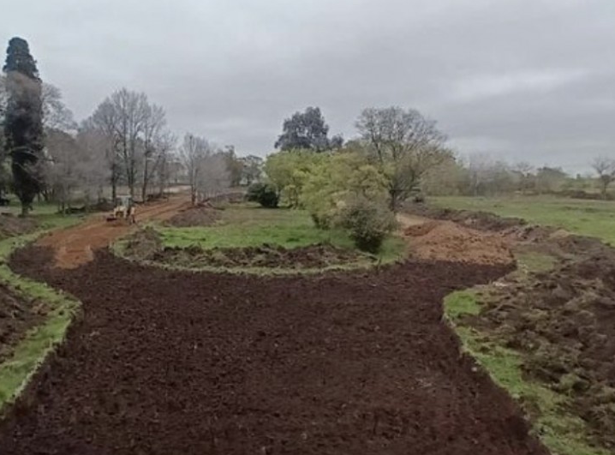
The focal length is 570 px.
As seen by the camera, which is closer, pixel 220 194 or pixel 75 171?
pixel 75 171

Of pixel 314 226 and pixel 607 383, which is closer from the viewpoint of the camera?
pixel 607 383

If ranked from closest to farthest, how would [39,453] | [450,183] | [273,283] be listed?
[39,453]
[273,283]
[450,183]

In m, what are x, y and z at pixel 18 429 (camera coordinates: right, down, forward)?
(-4.48, 3.14, 8.23)

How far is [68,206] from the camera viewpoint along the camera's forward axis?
146ft

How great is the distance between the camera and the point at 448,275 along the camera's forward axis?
20740mm

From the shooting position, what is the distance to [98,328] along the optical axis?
13.2m

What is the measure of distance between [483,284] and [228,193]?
60.5 meters

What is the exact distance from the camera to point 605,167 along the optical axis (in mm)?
76809

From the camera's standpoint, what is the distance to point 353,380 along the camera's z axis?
1088 cm

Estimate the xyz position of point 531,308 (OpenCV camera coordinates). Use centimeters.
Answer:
(580, 216, 1585)

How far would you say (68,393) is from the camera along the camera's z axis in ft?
31.7

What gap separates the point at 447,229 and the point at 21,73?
3062 cm

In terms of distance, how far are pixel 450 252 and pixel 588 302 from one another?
34.4 feet

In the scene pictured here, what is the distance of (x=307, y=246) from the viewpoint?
24.5m

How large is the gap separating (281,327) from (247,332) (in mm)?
913

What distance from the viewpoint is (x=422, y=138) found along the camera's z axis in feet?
122

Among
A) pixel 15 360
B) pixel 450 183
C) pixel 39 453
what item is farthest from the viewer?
pixel 450 183

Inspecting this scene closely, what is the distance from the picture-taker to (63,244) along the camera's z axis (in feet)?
82.2

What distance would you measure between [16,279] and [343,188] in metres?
15.5

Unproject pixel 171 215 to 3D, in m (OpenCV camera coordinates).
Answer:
(-9.86, -0.86, 39.92)

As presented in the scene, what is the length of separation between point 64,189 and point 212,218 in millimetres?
11253

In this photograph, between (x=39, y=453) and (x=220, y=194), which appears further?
(x=220, y=194)
